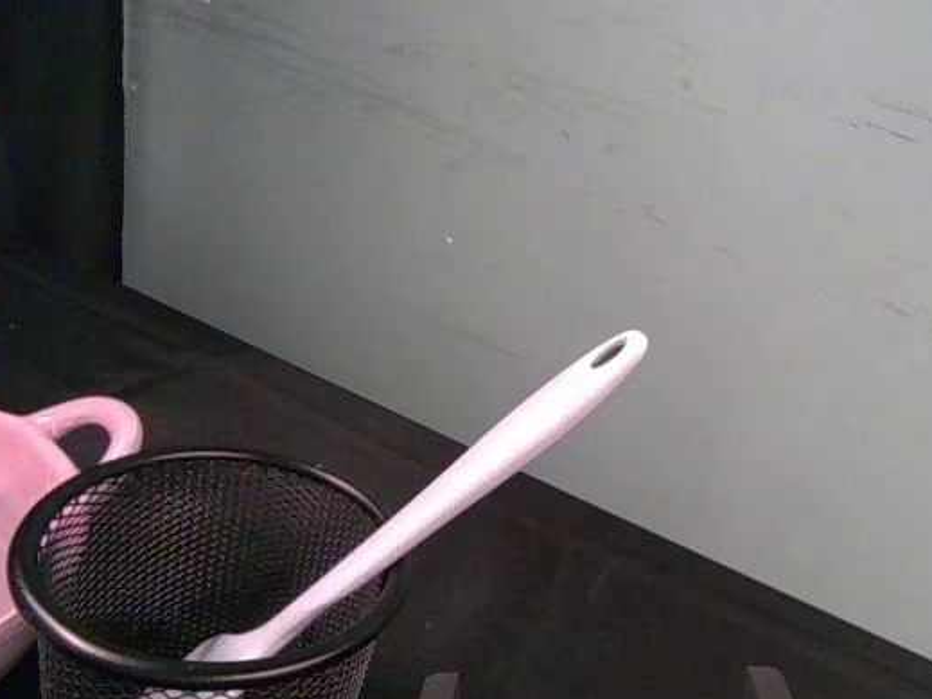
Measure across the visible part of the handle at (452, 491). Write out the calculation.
Physical span ≈ 13.6 cm
Edge pixels: (251, 653), (645, 337)
Apparent span = √((645 - 251)² + (653 - 337)²) = 505 px
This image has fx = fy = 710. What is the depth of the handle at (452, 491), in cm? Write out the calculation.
Distance from the camera = focal length × physical span / apparent span = 710 × 13.6 / 505 = 19.1 cm
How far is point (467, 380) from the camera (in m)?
0.79
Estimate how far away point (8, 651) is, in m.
0.23
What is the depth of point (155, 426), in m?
0.38
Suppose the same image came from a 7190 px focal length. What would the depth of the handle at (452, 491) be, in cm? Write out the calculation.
Distance from the camera = focal length × physical span / apparent span = 7190 × 13.6 / 505 = 193.6 cm
